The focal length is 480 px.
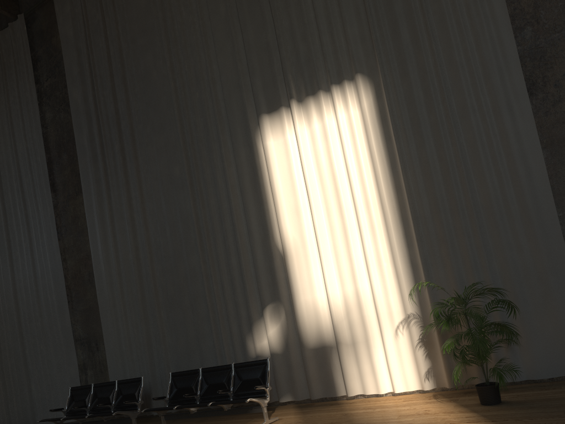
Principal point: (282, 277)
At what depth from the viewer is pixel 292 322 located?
7.32m

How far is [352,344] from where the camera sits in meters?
6.84

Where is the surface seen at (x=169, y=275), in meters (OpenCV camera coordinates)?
(-1.96, -0.04, 8.41)

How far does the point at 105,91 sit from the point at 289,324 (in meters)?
5.76

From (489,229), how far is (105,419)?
630 cm

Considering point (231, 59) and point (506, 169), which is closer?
point (506, 169)

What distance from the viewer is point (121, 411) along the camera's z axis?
7.75 metres

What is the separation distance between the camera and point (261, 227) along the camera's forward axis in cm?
752

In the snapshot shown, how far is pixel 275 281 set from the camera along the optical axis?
7354 millimetres

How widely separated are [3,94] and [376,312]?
9530mm

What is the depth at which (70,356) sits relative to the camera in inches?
383

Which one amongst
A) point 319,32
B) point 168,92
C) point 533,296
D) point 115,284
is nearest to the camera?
point 533,296

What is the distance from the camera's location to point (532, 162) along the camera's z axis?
5719 millimetres

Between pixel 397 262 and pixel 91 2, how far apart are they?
7.78 m

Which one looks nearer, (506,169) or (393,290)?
(506,169)

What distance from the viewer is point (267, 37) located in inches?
291

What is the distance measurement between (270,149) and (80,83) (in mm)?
4633

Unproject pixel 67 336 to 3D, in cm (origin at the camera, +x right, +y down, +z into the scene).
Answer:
(-434, 119, 976)

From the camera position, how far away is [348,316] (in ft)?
22.4

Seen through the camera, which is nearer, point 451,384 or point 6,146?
point 451,384

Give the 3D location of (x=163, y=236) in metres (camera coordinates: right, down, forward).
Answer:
(-2.08, -0.73, 8.48)

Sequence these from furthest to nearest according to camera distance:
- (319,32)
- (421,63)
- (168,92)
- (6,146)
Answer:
(6,146), (168,92), (319,32), (421,63)

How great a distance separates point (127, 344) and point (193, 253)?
7.27 feet
